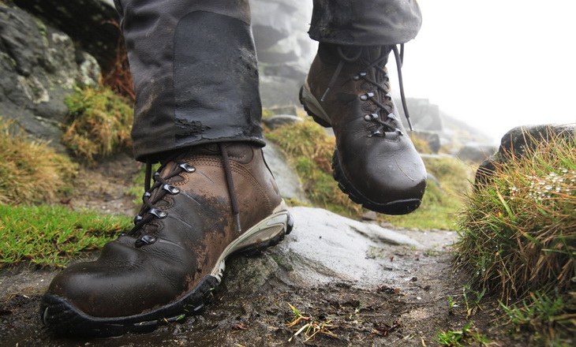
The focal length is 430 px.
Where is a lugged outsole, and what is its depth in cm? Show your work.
Location: (158, 316)
Opposite edges: (57, 333), (291, 229)
Apparent span = √((291 - 57)² + (333 - 229)²) = 256 px
Actual span ≈ 25.9 cm
Distance = focal length × actual span / apparent span = 430 × 25.9 / 256 = 43.5 cm
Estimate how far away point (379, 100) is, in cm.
66.4
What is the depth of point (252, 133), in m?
0.551
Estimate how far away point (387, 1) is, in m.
0.581
